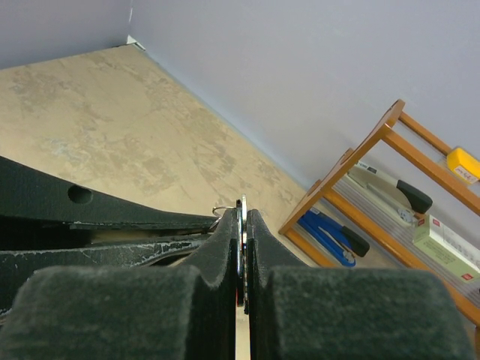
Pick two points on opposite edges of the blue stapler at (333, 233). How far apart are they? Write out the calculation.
True size ≈ 5.8 cm
Edges: (323, 246), (342, 225)
Size in the image = √((342 − 323)² + (246 − 225)²) = 28 px
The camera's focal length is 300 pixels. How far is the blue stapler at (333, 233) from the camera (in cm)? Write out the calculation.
Depth = focal length × true size / size in the image = 300 × 5.8 / 28 = 62.1 cm
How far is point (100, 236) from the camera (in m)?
0.13
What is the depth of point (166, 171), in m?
0.57
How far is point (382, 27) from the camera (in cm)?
50.1
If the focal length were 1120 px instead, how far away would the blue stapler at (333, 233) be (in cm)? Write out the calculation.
Depth = focal length × true size / size in the image = 1120 × 5.8 / 28 = 232.0 cm
